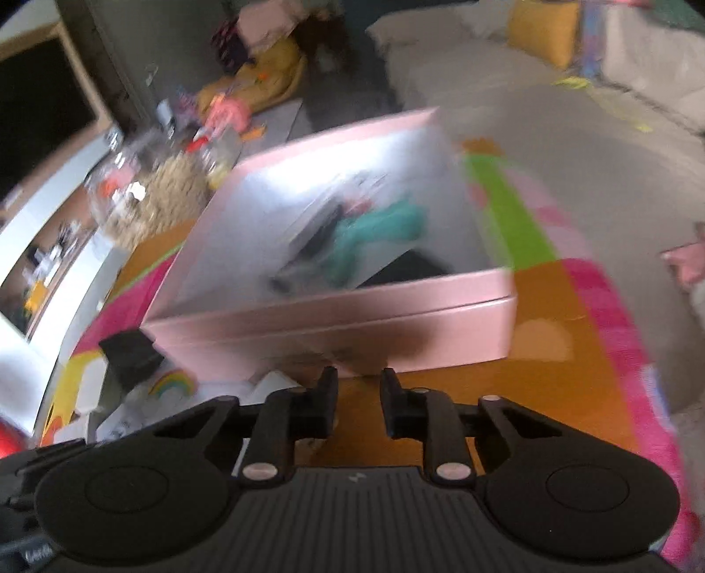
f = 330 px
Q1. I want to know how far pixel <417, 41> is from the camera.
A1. About 53.1 in.

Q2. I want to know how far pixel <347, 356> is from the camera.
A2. About 6.4 in.

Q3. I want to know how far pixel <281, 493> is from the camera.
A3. About 2.0 in.

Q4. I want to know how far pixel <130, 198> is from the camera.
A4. About 21.5 in.

